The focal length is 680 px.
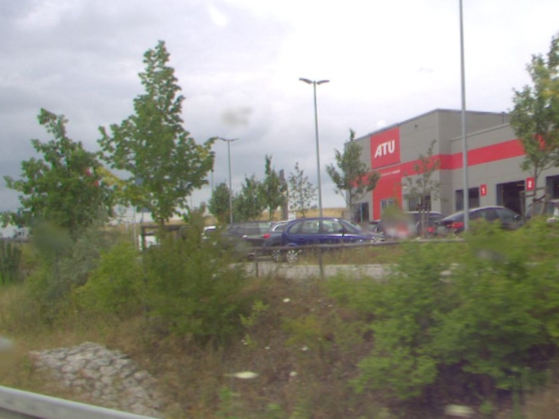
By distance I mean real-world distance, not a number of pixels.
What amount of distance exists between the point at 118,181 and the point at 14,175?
10.1m

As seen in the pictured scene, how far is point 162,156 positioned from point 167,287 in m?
2.53

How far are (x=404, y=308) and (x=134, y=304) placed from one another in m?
8.38

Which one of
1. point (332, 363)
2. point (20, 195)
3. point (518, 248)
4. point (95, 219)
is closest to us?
point (518, 248)

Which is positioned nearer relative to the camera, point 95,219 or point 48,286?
point 95,219

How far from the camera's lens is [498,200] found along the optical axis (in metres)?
42.0

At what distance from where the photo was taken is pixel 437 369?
383 inches

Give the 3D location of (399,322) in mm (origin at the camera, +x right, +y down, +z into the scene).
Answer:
(1684, 1529, 9436)

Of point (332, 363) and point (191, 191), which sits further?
point (191, 191)

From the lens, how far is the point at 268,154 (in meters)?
41.8

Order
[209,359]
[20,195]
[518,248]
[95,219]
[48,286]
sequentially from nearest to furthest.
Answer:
[518,248] → [209,359] → [20,195] → [95,219] → [48,286]

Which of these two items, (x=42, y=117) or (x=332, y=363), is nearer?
(x=332, y=363)

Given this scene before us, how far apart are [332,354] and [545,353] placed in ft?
12.3

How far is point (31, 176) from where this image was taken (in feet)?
73.1

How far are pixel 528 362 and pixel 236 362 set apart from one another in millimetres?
5509

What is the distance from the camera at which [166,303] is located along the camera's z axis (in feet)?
42.2

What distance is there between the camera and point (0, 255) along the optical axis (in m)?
52.1

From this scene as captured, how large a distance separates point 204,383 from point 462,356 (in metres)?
5.05

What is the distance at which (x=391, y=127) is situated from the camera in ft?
179

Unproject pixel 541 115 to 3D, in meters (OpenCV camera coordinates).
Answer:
(6.59, -2.33, 16.64)

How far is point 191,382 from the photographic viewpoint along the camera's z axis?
1194cm

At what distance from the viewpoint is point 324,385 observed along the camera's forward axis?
10.7 metres

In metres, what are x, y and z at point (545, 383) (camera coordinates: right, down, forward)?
(3.47, 2.20, 8.42)
